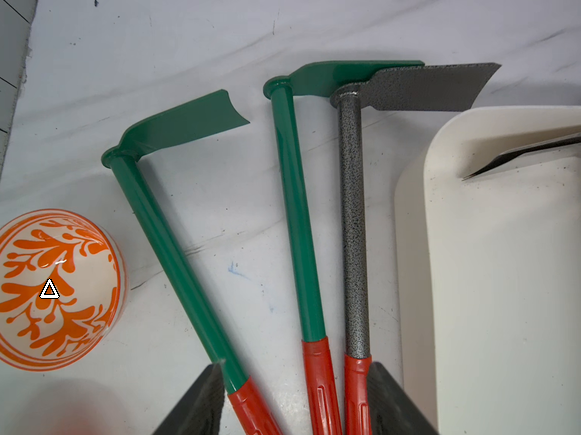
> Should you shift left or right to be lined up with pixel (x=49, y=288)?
Looks like left.
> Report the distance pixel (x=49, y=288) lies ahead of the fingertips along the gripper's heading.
Pixel (x=49, y=288): 0.118 m.
